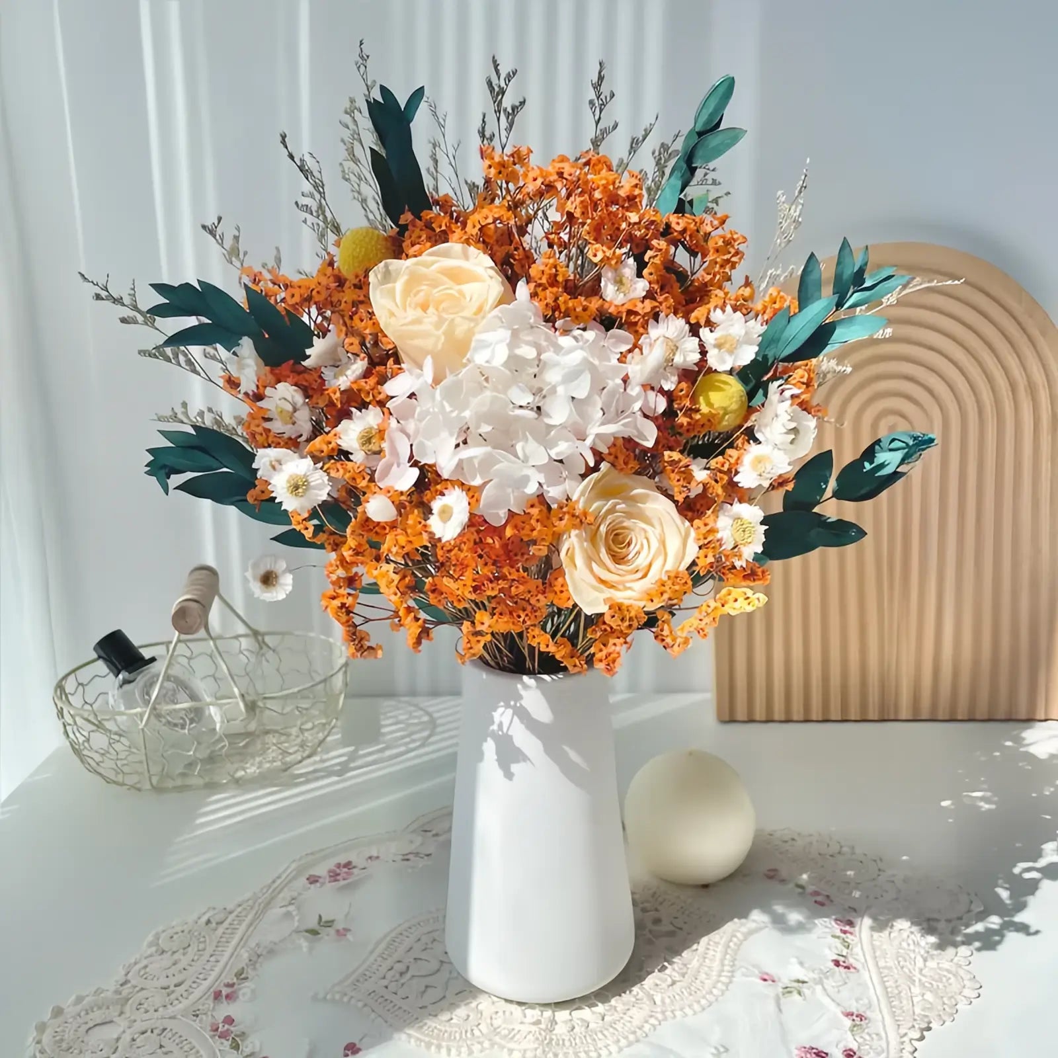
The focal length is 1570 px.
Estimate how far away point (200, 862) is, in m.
1.131
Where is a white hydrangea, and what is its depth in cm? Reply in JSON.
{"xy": [522, 407], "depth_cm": 85.4}
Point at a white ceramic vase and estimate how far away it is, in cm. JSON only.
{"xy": [537, 840], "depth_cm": 95.3}
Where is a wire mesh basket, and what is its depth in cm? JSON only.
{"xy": [219, 726], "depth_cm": 122.4}
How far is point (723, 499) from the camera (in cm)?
88.7
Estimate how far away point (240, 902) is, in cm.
107.8
